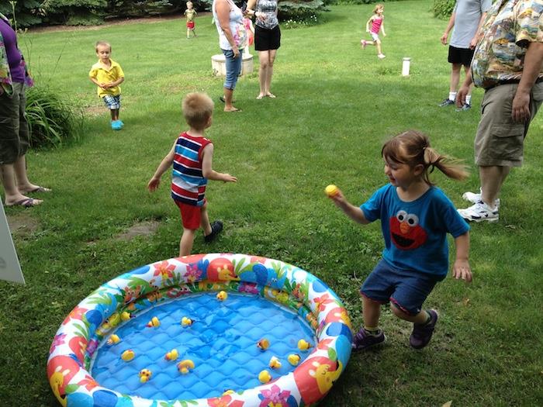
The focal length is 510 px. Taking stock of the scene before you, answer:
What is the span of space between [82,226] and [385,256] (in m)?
2.86

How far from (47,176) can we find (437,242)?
456cm

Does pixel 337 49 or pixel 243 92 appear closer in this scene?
pixel 243 92

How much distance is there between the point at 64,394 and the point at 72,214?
2.55m

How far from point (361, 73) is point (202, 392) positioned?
854 cm

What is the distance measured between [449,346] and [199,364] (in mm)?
1485

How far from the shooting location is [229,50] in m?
7.57

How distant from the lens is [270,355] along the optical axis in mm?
3105

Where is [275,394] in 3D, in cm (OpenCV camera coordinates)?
(2, 91, 245)

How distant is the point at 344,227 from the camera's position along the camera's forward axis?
4.36m

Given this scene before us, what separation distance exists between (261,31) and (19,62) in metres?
4.16

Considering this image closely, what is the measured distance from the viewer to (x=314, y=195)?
16.5ft

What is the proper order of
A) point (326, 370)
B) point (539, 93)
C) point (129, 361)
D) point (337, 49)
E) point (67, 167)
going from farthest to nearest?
point (337, 49), point (67, 167), point (539, 93), point (129, 361), point (326, 370)

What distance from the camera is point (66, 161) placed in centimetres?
614

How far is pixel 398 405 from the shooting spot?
2637 millimetres

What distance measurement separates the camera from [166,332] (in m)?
3.33

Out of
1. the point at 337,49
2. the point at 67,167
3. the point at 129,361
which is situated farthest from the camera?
the point at 337,49

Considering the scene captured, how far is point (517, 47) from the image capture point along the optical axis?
3.71 meters

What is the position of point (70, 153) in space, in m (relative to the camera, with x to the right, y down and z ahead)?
(-2.51, -0.63, 6.41)

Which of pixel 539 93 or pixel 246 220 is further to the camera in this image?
pixel 246 220

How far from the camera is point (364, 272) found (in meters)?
3.76

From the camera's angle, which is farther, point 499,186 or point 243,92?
point 243,92

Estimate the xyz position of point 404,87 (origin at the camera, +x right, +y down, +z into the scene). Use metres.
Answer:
(2.31, -2.01, 8.95)
